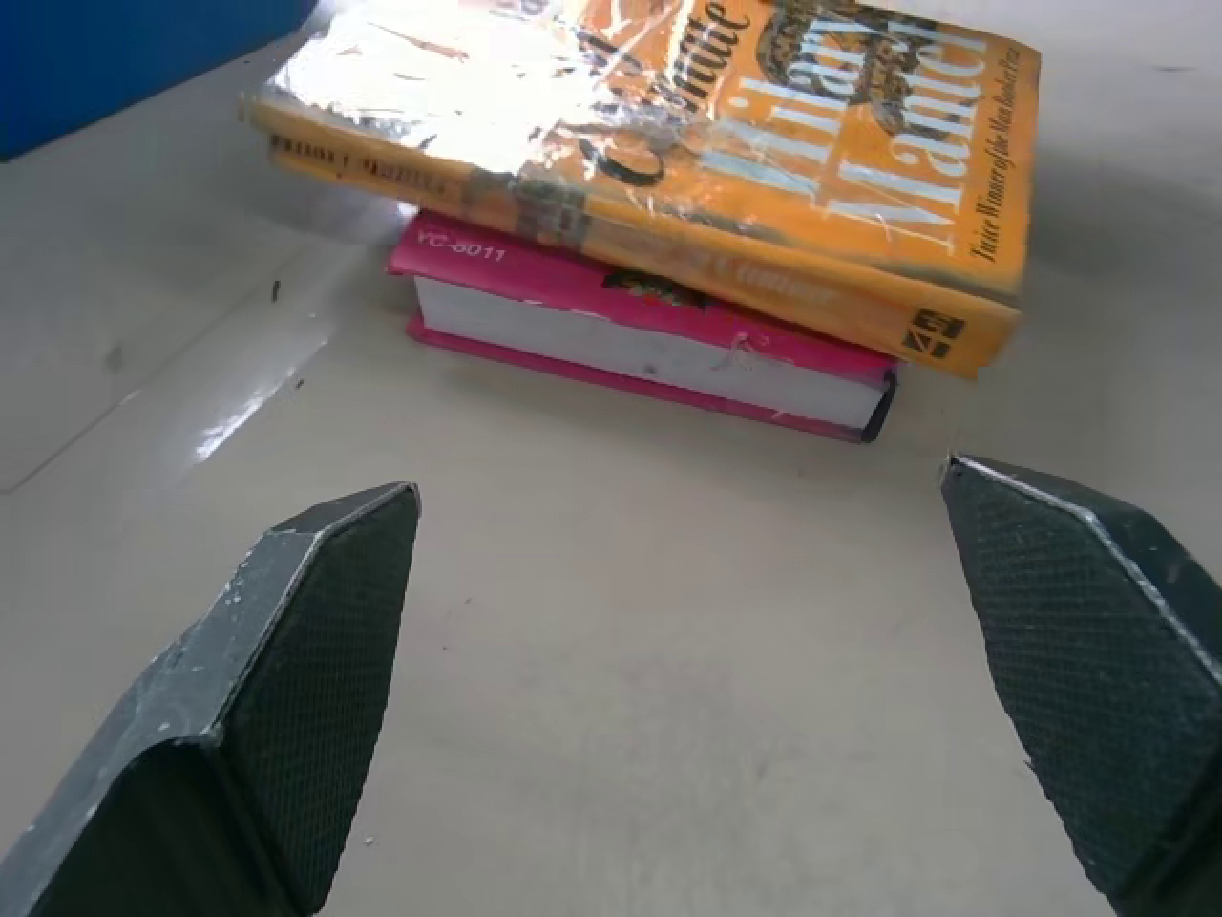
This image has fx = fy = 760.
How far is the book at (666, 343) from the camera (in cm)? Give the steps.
True span ≈ 15.9 cm
Endpoints: (390, 267), (889, 405)
Span in pixels = sqrt((889 - 390)^2 + (405 - 267)^2) = 518 px
Distance from the camera = focal length * true span / span in pixels = 760 * 15.9 / 518 = 23.3 cm
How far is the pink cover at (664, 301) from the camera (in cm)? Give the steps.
True span ≈ 14.9 cm
Endpoints: (401, 239), (875, 351)
Span in pixels = sqrt((875 - 401)^2 + (351 - 239)^2) = 487 px
Distance from the camera = focal length * true span / span in pixels = 760 * 14.9 / 487 = 23.3 cm
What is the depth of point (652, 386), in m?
0.243
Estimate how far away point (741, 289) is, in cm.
21.2
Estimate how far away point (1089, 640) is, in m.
0.071
